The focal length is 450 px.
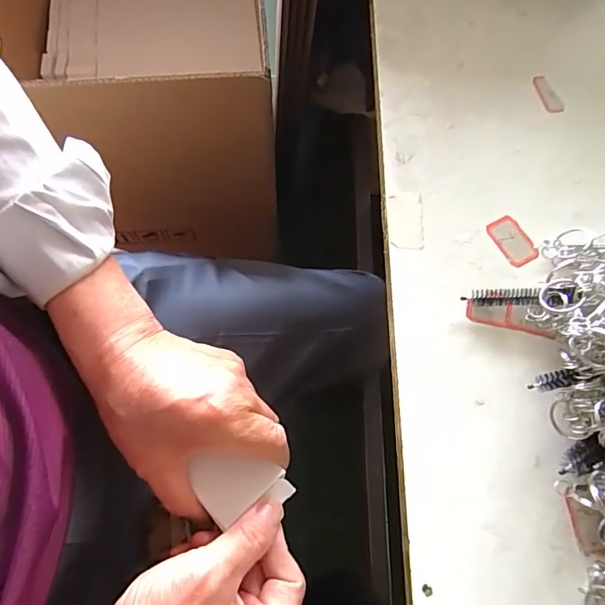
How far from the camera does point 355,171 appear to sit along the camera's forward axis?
1.034 m

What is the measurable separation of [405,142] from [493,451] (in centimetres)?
22.4

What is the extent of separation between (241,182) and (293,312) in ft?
0.769

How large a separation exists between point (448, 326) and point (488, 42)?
0.813 ft

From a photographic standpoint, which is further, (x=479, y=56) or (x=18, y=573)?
(x=479, y=56)

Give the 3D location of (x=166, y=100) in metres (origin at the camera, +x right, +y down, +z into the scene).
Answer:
(-0.145, -0.216, 0.484)

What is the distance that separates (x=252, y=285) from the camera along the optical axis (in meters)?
0.456

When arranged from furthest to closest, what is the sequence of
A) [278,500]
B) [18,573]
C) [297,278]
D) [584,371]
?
[297,278] > [278,500] > [584,371] > [18,573]

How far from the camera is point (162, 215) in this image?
25.59 inches

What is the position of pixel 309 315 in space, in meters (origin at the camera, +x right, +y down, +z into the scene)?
(0.007, 0.013, 0.456)

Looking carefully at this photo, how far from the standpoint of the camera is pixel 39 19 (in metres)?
0.942

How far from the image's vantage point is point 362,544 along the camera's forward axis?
2.207 ft

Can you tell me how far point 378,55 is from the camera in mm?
370

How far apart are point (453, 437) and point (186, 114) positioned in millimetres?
431

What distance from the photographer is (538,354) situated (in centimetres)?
28.9

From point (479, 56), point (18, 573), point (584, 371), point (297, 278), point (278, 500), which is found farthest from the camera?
point (297, 278)

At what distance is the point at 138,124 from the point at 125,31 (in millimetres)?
771

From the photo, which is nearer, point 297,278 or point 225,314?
point 225,314

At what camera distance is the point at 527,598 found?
24.6 centimetres

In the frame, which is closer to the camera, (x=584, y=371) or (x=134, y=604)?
(x=134, y=604)

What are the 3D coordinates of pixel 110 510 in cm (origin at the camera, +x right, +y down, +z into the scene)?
(-14.6, 15.9, 34.5)

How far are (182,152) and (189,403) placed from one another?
15.19 inches

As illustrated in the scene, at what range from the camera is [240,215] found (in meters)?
0.650
